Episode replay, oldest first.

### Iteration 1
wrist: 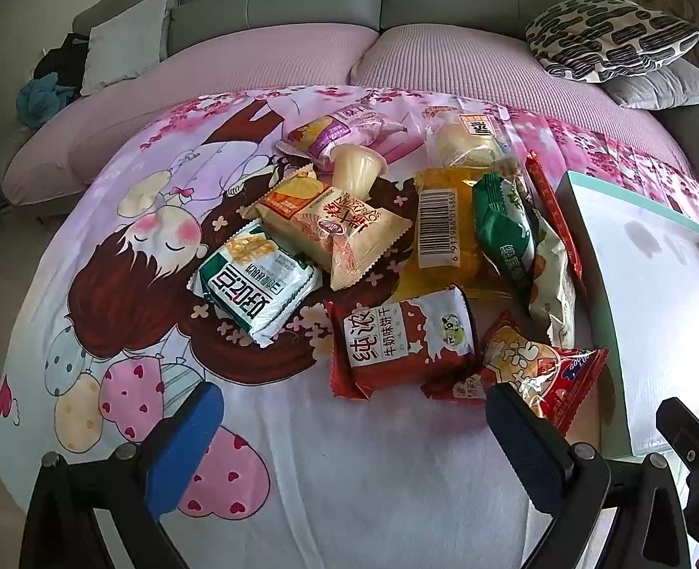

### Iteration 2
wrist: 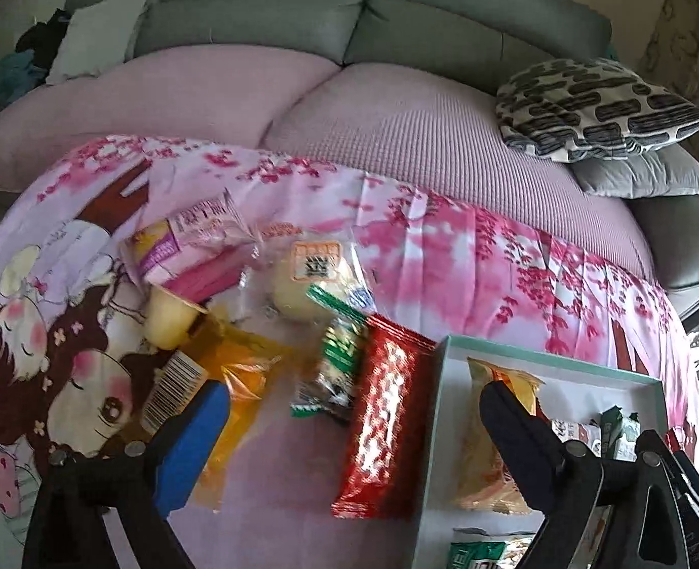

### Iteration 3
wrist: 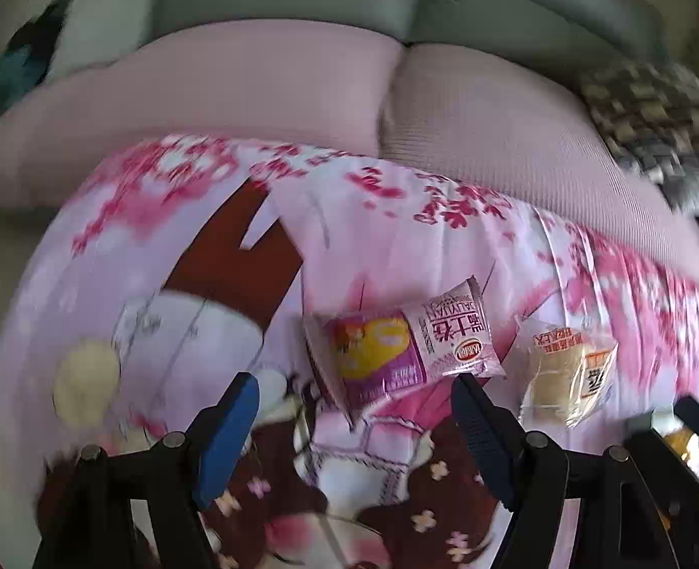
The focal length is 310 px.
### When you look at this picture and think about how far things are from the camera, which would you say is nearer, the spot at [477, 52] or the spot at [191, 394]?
spot at [191, 394]

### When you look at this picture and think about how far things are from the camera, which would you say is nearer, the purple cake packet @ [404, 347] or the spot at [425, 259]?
purple cake packet @ [404, 347]

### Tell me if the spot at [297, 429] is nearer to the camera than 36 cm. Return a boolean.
True

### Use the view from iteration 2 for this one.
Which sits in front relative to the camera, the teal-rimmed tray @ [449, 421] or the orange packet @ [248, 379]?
orange packet

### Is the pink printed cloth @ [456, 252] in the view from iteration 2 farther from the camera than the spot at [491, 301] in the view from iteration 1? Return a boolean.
True

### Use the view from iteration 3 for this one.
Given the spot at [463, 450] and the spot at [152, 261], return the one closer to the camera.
spot at [463, 450]

